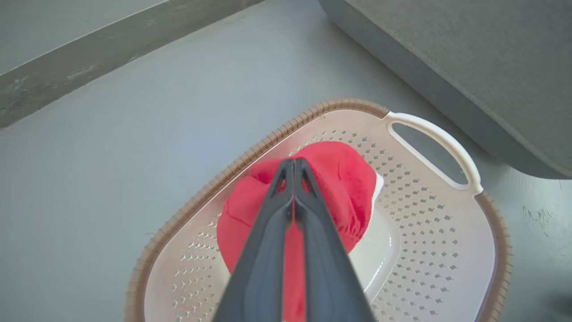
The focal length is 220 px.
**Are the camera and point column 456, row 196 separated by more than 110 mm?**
yep

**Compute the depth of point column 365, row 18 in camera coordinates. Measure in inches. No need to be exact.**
It's about 13 in away.

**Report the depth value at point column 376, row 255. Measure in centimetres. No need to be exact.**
Looks like 29 cm.

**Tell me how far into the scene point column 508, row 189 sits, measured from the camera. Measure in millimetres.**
Roughly 380 mm from the viewpoint.

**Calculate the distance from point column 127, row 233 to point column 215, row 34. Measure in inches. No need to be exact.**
It comes to 16 in.

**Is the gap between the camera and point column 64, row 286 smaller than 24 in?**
yep

